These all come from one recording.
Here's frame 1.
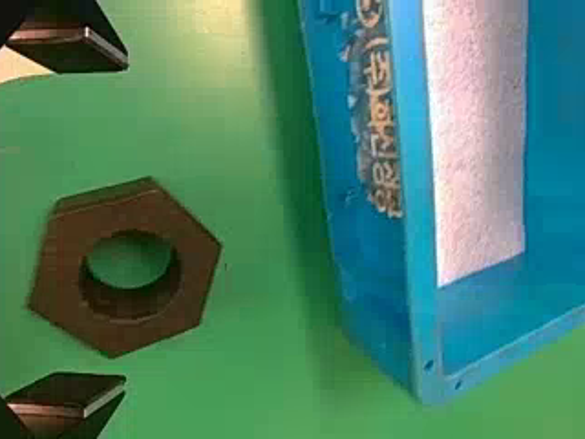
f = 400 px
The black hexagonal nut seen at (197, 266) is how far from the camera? 22.7 cm
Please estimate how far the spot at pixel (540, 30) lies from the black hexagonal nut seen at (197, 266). 33.5 cm
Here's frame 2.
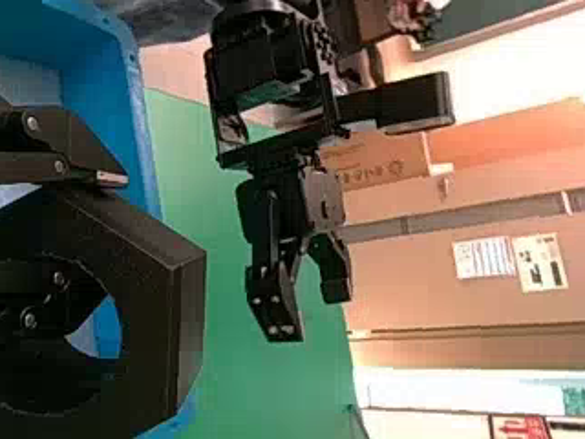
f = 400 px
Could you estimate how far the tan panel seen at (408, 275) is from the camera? 233.3 cm
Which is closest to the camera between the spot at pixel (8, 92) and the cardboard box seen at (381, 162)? the spot at pixel (8, 92)
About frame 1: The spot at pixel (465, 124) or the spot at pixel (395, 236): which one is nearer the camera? the spot at pixel (395, 236)
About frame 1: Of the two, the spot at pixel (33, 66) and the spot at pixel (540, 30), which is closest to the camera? the spot at pixel (33, 66)
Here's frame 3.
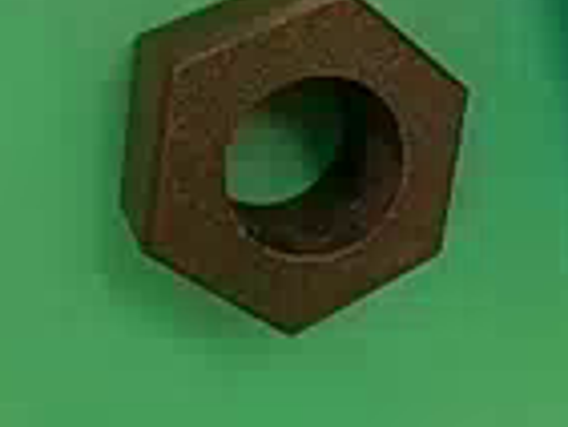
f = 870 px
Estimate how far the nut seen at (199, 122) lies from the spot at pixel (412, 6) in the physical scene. 9.8 cm
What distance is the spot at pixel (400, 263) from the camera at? 25.5 cm
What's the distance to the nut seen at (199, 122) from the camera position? 22.4 cm
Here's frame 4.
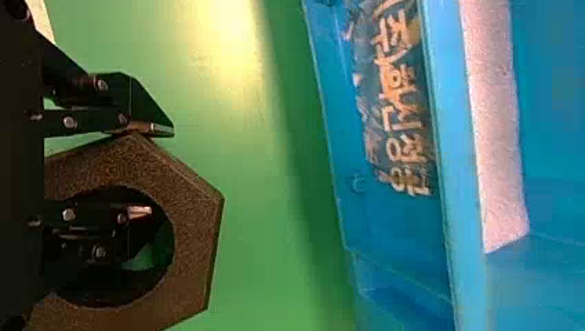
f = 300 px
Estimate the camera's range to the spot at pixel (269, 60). 20.2 cm
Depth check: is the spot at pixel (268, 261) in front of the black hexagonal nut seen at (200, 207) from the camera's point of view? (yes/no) no
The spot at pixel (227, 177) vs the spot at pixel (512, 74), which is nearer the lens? the spot at pixel (227, 177)
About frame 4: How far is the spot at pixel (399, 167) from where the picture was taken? 17.5 cm
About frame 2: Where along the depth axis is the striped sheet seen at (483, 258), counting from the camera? 217.4 cm
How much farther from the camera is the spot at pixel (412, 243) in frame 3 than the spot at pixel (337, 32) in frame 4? 5.6 cm
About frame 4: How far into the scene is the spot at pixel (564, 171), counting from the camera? 26.5 cm
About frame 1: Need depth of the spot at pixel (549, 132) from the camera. 33.4 cm
